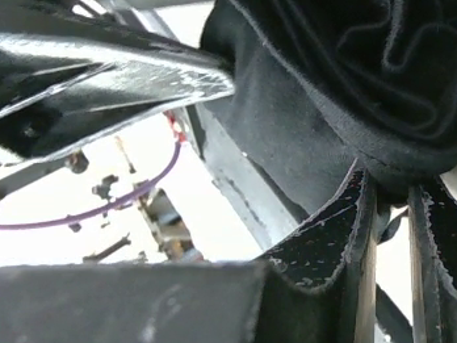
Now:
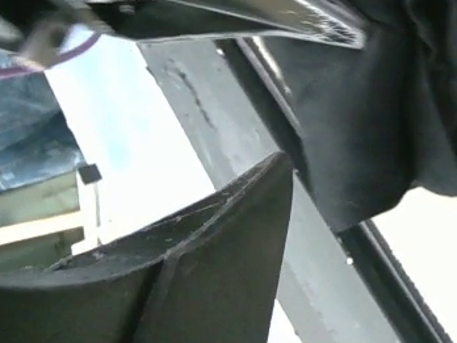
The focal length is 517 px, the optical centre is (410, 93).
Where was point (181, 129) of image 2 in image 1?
[248, 232]
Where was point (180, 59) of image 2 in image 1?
[225, 168]
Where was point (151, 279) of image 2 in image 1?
on the gripper
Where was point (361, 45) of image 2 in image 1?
moved
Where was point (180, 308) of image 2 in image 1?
on the gripper
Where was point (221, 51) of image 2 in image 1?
[245, 153]
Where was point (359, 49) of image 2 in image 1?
moved
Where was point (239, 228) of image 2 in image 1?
on the gripper
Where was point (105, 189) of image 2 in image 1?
hidden
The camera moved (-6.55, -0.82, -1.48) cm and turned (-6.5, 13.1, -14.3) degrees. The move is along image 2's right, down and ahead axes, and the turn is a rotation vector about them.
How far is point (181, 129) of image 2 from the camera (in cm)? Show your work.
In image 1: (248, 232)
Lens distortion: small
With the camera's turn undone = (248, 232) rotated by (6.5, -13.1, 14.3) degrees = (86, 120)
Parallax in x = 86 - 181 = -95 px
Pixels from centre = 86 - 410 = -324 px
Depth = (focal length · move right - pixels from centre · move ahead) / parallax = (517 · (-6.55) - (-324) · (-1.48)) / (-95) = (-3386.35 - 479.52) / (-95) = -3865.87 / (-95) = 40.7 cm
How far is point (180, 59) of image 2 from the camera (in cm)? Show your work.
In image 1: (225, 168)
Lens distortion: small
With the camera's turn undone = (225, 168) rotated by (6.5, -13.1, 14.3) degrees = (72, 45)
Parallax in x = 72 - 180 = -108 px
Pixels from centre = 72 - 410 = -338 px
Depth = (focal length · move right - pixels from centre · move ahead) / parallax = (517 · (-6.55) - (-338) · (-1.48)) / (-108) = (-3386.35 - 500.24) / (-108) = -3886.59 / (-108) = 36.0 cm
